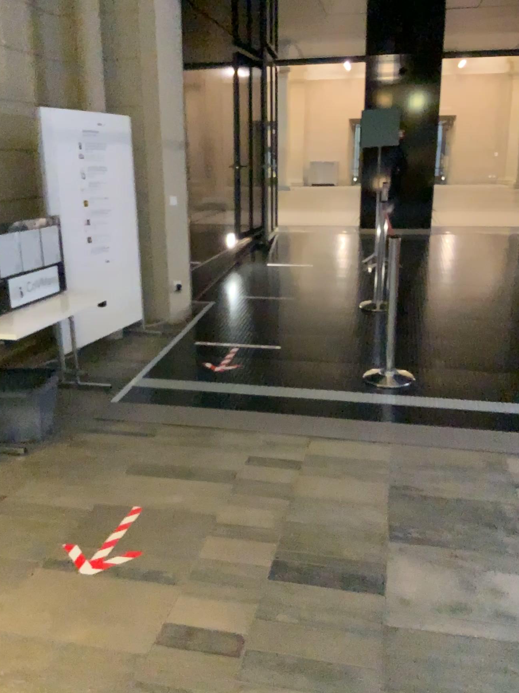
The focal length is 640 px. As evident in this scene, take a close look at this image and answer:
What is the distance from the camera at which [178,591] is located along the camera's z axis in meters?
2.40

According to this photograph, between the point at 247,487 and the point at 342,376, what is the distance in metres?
1.77

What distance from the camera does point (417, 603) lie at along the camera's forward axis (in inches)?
92.1

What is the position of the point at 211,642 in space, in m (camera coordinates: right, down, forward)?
(-0.16, 0.99, 2.16)

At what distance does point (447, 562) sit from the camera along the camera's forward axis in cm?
258

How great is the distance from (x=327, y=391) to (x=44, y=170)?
99.1 inches

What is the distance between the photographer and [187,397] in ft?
14.1

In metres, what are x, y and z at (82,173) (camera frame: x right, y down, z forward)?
(-1.32, -1.29, 4.74)

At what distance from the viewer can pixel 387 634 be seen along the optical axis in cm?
220

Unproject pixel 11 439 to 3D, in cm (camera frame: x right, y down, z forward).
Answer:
(-142, 53, 365)

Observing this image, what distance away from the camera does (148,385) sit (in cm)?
449

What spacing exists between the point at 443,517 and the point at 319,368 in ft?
6.94

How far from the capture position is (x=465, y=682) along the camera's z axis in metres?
2.00

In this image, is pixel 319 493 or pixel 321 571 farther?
pixel 319 493

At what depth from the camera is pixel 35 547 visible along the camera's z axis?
2.68 meters

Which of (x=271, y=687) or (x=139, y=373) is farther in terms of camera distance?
(x=139, y=373)

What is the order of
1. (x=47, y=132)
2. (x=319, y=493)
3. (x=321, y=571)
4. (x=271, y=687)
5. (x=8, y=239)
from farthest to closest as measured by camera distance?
1. (x=47, y=132)
2. (x=8, y=239)
3. (x=319, y=493)
4. (x=321, y=571)
5. (x=271, y=687)

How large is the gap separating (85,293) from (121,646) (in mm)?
2828

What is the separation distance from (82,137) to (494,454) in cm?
356

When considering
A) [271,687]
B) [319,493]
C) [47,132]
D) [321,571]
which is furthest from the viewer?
[47,132]

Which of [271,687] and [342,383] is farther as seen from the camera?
[342,383]

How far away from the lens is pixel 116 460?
3.45m

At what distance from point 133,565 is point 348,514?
99cm
